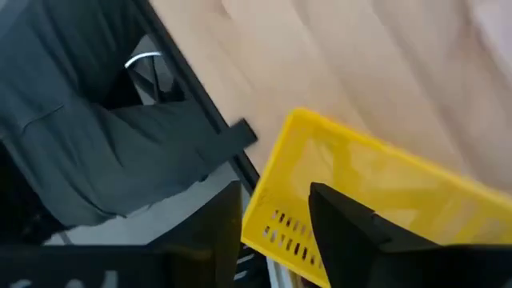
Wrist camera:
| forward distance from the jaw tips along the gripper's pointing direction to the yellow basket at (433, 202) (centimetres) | 8.4 |
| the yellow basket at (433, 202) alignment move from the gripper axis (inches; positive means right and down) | [5.2, 2.4] |
